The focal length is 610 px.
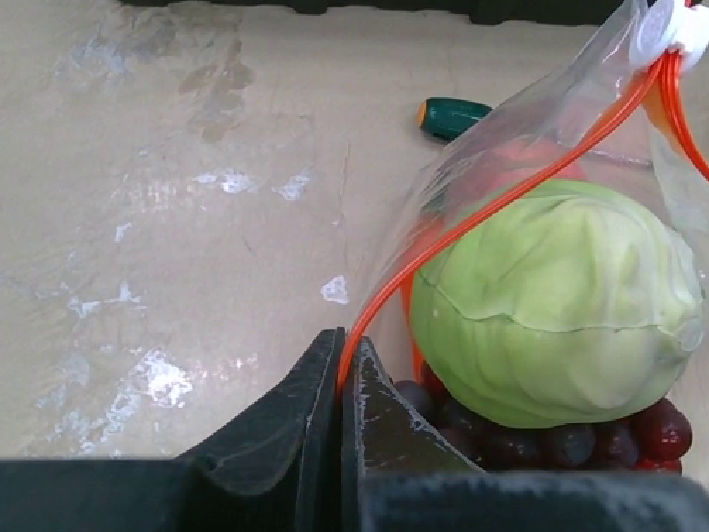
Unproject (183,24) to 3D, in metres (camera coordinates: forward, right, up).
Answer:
(0.398, -0.112, 0.159)

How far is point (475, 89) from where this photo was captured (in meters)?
0.395

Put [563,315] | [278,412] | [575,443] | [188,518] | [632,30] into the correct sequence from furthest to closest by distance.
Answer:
[575,443], [563,315], [632,30], [278,412], [188,518]

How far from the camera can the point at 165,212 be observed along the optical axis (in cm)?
37.2

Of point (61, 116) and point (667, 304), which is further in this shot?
point (61, 116)

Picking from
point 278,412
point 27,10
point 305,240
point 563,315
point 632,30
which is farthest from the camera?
point 27,10

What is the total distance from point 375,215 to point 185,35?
17.4 centimetres

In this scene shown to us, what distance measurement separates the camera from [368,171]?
1.251ft

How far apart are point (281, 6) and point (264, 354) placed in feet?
0.754

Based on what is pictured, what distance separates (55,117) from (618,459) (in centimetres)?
36.6

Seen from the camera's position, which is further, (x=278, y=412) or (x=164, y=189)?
(x=164, y=189)

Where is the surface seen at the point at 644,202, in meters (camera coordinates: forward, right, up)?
(0.381, 0.186, 0.041)

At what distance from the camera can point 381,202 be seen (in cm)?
37.7

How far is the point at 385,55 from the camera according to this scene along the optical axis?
1.304 ft

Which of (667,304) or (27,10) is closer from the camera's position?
(667,304)

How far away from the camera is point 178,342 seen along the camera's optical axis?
14.06 inches

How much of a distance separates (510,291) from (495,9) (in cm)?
26.7

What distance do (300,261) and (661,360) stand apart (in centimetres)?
22.7

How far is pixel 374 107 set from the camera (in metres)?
0.390

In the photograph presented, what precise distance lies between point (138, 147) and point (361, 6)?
174mm

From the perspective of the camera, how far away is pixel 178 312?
1.182ft

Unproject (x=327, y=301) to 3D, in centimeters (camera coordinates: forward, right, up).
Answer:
(36.4, -1.6, -2.1)

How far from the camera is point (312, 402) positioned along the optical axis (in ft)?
0.320
